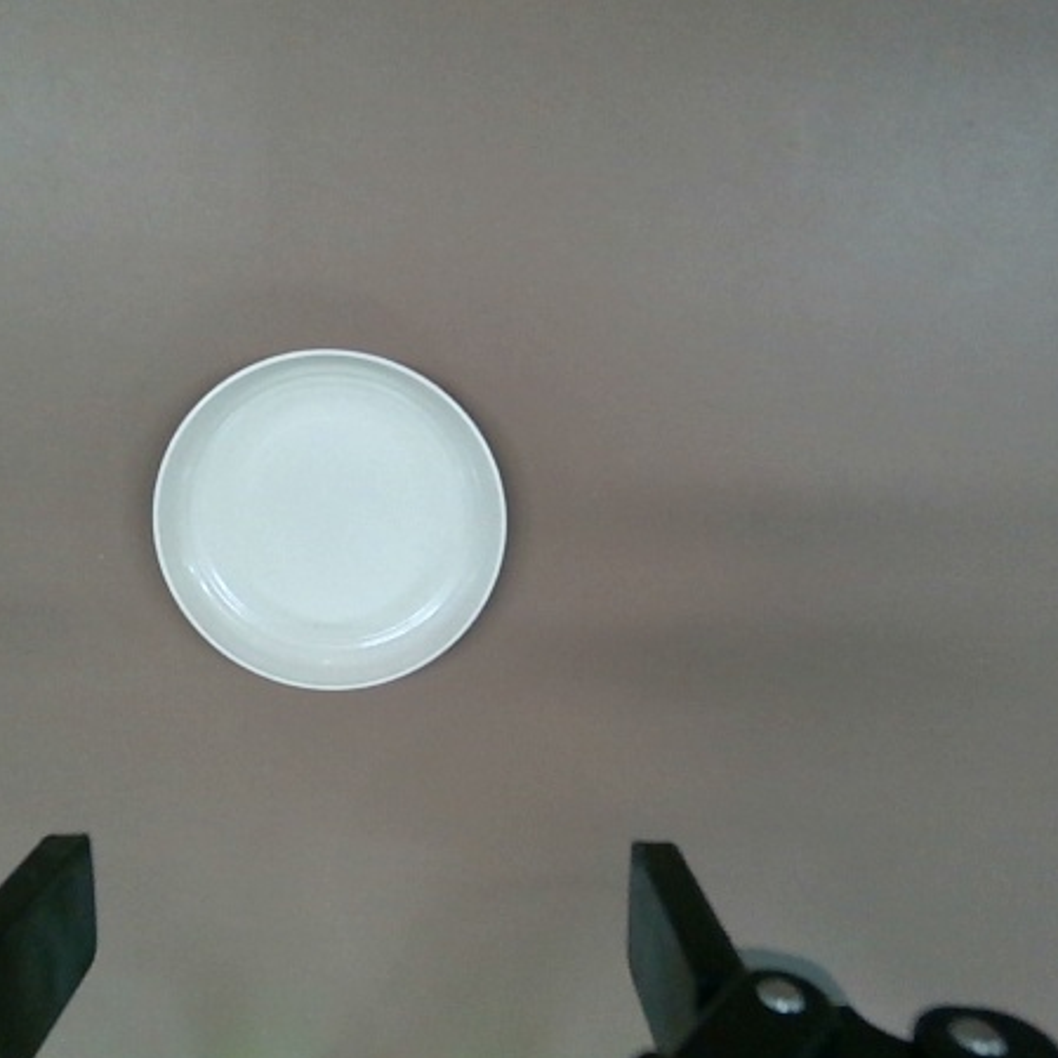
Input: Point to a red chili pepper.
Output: Not in frame
